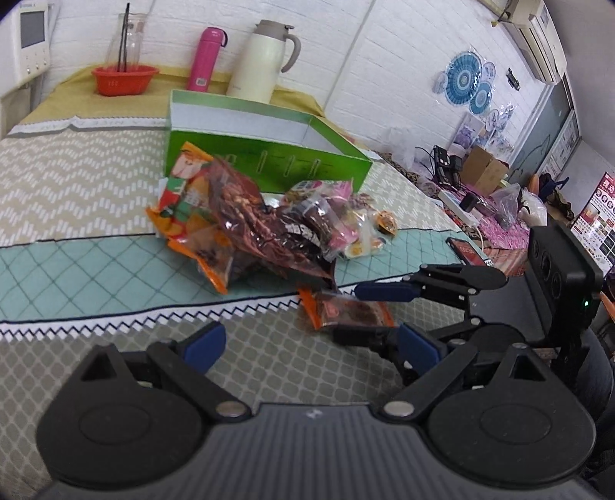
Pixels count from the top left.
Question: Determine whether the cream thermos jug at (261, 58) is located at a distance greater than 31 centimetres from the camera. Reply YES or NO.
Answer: YES.

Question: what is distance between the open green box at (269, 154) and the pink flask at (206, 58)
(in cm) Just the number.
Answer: 54.1

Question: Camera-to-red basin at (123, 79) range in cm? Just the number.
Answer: 43.8

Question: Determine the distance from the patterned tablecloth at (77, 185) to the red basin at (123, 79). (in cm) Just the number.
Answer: 41.5

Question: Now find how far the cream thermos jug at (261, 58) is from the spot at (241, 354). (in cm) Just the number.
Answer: 75.1

